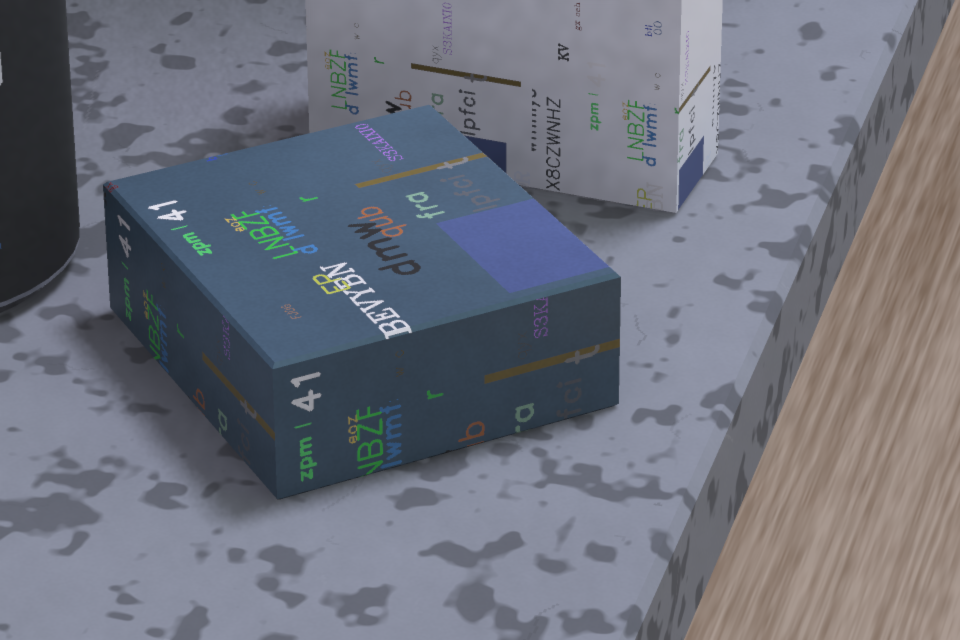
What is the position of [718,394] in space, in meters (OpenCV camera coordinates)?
(0.045, 0.014, 0.739)

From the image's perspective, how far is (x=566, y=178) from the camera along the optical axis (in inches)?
31.67

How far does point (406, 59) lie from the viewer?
2.639 feet

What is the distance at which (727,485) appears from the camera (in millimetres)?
740

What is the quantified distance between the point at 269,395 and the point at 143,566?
0.124 ft

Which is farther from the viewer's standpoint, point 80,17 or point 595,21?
point 80,17

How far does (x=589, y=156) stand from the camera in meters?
0.80

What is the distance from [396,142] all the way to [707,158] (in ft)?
0.26

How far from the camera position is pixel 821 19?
0.88m

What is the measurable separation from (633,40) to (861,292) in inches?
58.96

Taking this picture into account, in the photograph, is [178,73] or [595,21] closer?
[595,21]

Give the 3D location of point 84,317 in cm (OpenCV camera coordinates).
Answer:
(-7.7, 0.0, 76.5)

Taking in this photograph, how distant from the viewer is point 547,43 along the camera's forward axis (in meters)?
0.79

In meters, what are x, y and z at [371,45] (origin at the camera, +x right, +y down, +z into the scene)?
(-0.022, -0.057, 0.806)

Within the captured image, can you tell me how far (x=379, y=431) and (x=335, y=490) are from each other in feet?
0.04

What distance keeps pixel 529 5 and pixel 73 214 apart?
0.10m

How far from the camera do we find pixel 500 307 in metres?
0.71

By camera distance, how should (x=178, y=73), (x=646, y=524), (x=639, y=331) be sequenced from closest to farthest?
(x=646, y=524)
(x=639, y=331)
(x=178, y=73)

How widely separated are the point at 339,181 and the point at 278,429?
70 mm

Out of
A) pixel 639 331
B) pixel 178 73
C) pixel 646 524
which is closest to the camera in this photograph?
pixel 646 524

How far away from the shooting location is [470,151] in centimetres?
76.2

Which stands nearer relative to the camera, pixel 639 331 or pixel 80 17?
pixel 639 331

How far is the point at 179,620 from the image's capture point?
0.68m
